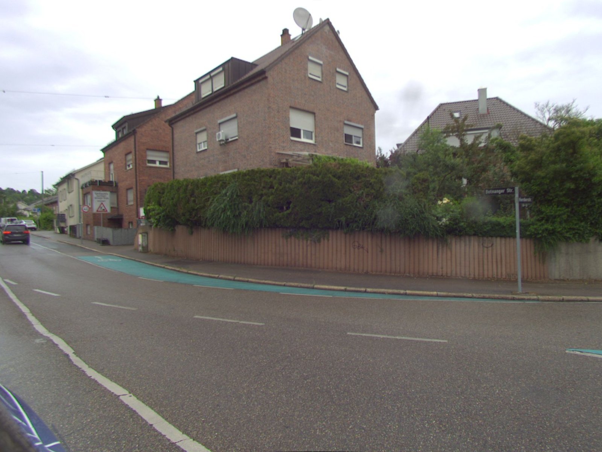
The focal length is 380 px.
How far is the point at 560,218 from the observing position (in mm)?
13396

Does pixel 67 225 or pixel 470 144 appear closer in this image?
pixel 470 144

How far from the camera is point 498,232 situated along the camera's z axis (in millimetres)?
13786

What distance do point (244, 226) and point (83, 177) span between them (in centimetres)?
2636

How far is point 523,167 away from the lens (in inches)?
509

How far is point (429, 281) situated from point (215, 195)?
9626 mm

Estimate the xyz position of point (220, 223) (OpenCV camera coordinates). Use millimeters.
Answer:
(-3541, -91, 16719)

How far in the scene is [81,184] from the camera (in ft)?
136

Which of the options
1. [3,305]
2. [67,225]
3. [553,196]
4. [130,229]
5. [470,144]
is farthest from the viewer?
[67,225]

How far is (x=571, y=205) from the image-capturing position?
1366cm

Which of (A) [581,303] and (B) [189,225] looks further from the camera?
(B) [189,225]

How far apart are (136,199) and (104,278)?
18.5m

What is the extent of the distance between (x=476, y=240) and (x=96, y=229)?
2950 cm

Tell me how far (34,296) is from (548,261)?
54.3 ft

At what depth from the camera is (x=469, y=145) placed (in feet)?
89.0

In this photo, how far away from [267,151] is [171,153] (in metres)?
16.4

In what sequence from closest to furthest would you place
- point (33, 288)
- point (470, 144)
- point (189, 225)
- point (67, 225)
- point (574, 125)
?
point (33, 288), point (574, 125), point (189, 225), point (470, 144), point (67, 225)

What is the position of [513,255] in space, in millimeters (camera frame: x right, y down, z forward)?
(8082, 1103, 13900)

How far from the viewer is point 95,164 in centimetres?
4220

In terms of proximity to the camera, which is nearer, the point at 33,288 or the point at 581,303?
the point at 581,303

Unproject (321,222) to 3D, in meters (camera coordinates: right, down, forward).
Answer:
(0.80, -0.13, 14.62)

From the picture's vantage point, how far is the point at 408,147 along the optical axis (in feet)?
95.0

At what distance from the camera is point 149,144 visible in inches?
1199
